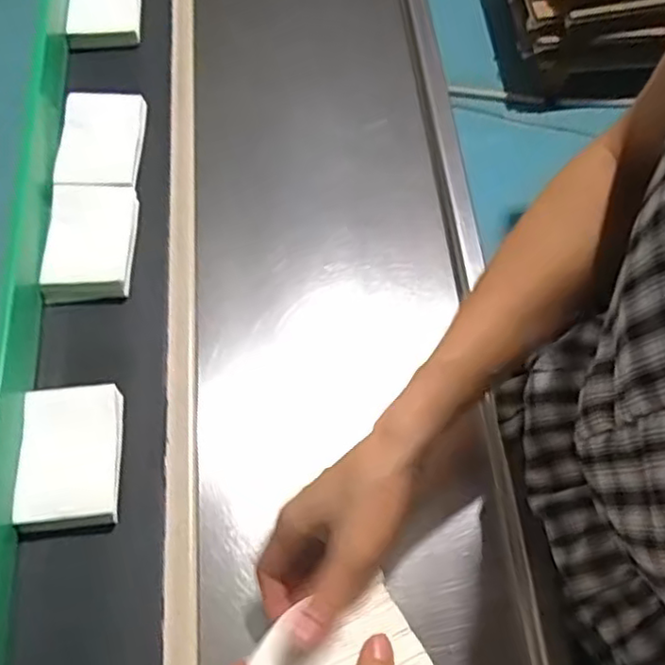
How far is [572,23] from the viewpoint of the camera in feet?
5.761

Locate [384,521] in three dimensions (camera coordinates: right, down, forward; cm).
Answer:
(3.0, 10.9, 37.3)

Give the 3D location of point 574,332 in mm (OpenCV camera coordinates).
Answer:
(148, 3, 407)

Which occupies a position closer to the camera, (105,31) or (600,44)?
(105,31)

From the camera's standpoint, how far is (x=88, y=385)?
1.709 ft

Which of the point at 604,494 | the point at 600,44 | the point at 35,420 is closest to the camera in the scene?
the point at 604,494

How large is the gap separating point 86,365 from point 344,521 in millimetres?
274

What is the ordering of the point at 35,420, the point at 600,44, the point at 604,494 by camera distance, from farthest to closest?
the point at 600,44, the point at 35,420, the point at 604,494

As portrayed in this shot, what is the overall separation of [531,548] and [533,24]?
1.655 metres

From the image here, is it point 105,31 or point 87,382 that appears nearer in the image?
point 87,382

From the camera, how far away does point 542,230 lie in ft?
1.338

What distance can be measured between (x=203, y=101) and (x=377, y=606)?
2.074 feet

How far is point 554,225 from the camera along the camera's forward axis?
40.5cm

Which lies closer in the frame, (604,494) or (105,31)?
(604,494)

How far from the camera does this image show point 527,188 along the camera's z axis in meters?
1.976

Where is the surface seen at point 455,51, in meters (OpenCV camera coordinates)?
(0.389, -0.858, 2.194)

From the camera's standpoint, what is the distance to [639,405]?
278mm

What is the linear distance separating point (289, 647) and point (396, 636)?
64 millimetres

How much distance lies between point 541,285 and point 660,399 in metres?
0.146

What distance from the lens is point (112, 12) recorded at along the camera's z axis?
31.02 inches

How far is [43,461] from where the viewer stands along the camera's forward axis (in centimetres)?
49.8

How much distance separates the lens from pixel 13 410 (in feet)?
1.681

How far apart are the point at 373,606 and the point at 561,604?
16.4 cm
